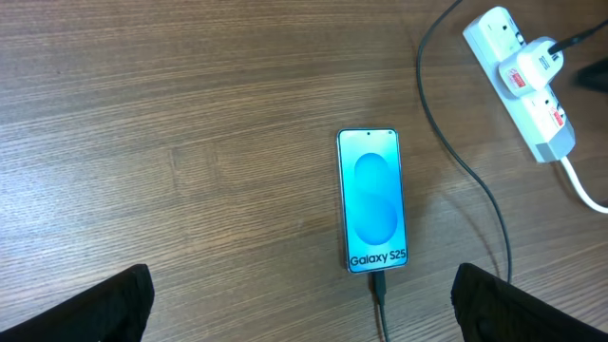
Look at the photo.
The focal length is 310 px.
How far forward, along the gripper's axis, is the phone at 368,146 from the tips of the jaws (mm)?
232 millimeters

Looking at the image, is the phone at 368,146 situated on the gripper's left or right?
right

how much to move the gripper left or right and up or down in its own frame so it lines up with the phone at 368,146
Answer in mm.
right 67 millimeters, down 46 millimeters

